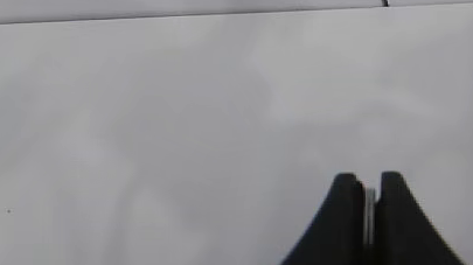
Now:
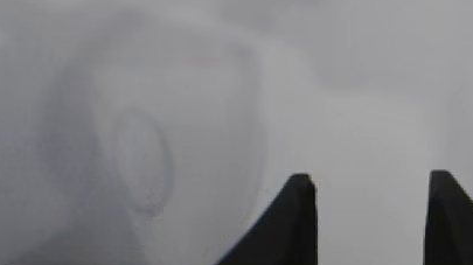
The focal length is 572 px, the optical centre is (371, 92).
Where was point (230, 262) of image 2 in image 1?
on the gripper
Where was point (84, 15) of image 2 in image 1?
[327, 184]
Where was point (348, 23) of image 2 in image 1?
out of view
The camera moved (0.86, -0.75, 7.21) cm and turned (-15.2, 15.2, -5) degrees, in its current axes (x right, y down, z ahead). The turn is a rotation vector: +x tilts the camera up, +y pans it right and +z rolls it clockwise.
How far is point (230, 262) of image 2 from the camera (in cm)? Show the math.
Same point in image 1: it moves with the camera, so can't triangulate
Estimated depth ≈ 8.4 cm
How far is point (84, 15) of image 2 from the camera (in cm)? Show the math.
Same point in image 1: (327, 184)
Lens distortion: small
Without the rotation = (327, 184) rotated by (15.2, -15.2, 5) degrees = (166, 20)
Parallax in x = 166 − 84 = 82 px
Pixels from centre = 166 − 371 = -205 px
Depth = (focal length × move right − pixels from centre × move ahead) ÷ parallax = (572 × 0.86 − (-205) × 7.21) ÷ 82 = (491.92 − (-1478.05)) ÷ 82 = 1969.97 ÷ 82 = 24.0 cm
